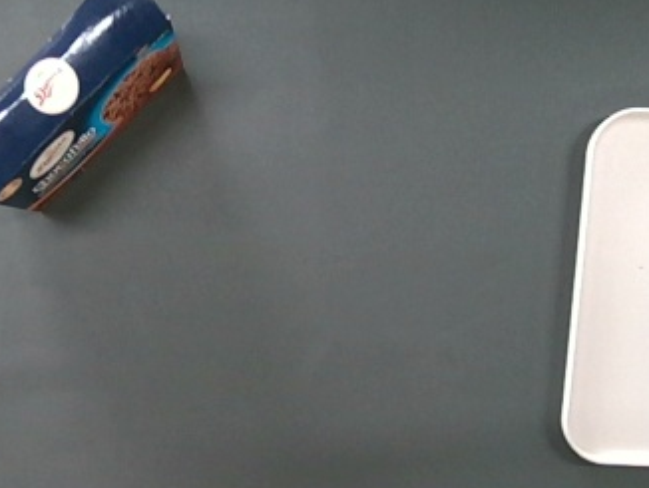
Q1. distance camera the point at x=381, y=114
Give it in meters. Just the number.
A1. 0.594

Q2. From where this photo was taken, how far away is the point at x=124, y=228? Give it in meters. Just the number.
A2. 0.572

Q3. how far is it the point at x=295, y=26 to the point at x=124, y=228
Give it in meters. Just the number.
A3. 0.194

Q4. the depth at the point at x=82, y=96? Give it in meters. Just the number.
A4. 0.453

